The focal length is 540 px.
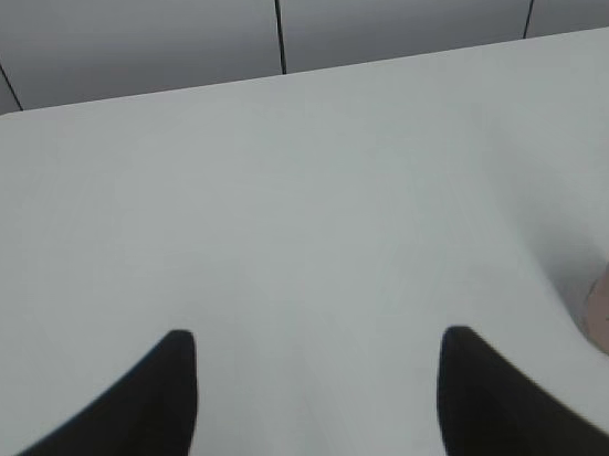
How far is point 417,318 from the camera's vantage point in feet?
1.179

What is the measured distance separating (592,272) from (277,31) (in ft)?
1.336

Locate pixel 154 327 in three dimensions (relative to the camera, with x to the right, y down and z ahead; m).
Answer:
(-0.101, 0.067, 0.370)

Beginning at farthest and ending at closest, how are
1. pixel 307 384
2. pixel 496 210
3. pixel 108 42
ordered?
pixel 108 42, pixel 496 210, pixel 307 384

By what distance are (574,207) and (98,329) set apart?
35.8 cm

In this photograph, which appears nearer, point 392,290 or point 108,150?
point 392,290

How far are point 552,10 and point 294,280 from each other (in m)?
0.483

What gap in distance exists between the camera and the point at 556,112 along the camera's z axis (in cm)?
50.5

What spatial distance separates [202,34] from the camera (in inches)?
23.33

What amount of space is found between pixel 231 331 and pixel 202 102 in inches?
11.32

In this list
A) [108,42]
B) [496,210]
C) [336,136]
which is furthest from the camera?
[108,42]

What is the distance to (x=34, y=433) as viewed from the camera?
326 mm

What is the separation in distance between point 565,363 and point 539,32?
46.8 cm

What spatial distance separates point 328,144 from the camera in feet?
1.628

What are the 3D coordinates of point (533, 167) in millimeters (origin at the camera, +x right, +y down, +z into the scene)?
(190, -51, 454)

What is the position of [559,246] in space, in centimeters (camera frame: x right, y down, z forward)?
(18.2, 1.3, 39.2)

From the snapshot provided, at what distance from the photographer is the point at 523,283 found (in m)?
0.373

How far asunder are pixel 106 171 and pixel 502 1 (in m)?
0.472

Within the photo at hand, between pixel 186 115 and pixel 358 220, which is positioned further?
pixel 186 115

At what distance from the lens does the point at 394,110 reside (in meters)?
0.527

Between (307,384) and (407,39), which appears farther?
(407,39)

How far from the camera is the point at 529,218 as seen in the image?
1.358 ft

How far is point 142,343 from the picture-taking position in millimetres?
362
